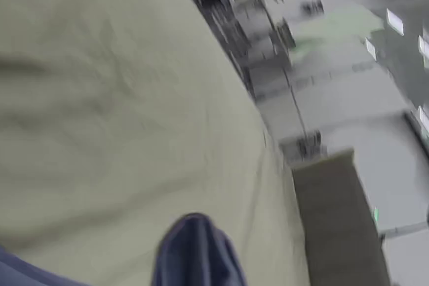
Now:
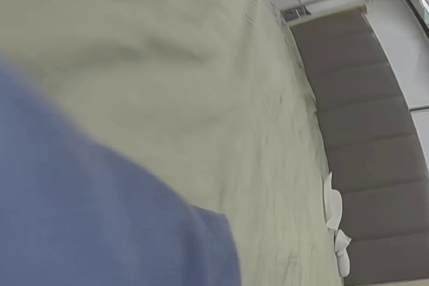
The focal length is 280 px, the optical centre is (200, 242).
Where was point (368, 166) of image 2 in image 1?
out of view
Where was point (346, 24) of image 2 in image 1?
[334, 169]
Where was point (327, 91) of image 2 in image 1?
[314, 226]
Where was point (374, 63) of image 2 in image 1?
[354, 201]
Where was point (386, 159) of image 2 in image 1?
[358, 283]
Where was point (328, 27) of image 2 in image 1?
[320, 172]
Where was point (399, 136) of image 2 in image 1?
[370, 262]
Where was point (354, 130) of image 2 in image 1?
[333, 260]
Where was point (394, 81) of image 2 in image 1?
[369, 215]
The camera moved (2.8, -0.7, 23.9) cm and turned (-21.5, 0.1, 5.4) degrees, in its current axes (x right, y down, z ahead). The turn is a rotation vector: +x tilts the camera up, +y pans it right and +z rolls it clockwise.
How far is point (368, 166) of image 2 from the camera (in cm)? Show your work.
Match in image 1: out of view, so can't triangulate
Depth by eye ≈ 80.9 cm
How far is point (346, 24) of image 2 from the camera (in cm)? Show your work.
Match in image 1: (334, 169)
Lens distortion: too large to triangulate
Depth by eye ≈ 82.1 cm
